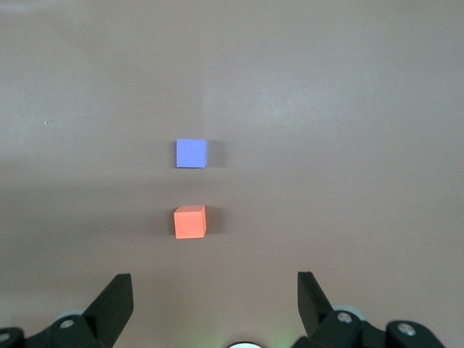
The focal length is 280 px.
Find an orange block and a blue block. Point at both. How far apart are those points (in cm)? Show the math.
Orange block: at (189, 217), depth: about 62.5 cm
Blue block: at (192, 150), depth: about 59.9 cm
Difference across the image: about 14.6 cm
Depth difference = 62.5 - 59.9 = 2.6 cm
Total distance = sqrt(difference across the image^2 + depth difference^2) = sqrt(14.6^2 + 2.6^2) = 14.8 cm
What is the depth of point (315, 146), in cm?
65.7
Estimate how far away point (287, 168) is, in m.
0.666
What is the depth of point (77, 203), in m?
0.682
